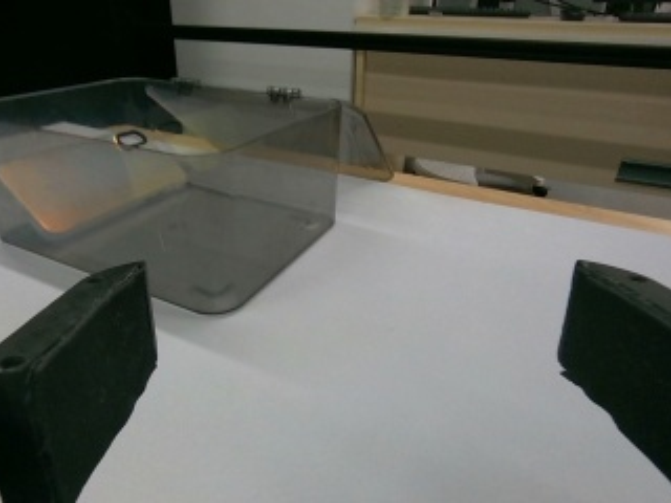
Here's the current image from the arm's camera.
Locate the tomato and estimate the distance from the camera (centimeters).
This photo doesn't show any tomato.

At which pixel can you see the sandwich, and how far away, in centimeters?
I can't see the sandwich here.

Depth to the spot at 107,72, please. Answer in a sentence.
From the lens, the spot at 107,72 is about 121 cm away.

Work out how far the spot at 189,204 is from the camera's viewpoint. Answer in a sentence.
The range from the camera to the spot at 189,204 is 23 cm.

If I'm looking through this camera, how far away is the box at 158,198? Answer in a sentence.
The distance between the camera and the box at 158,198 comes out to 24 cm.

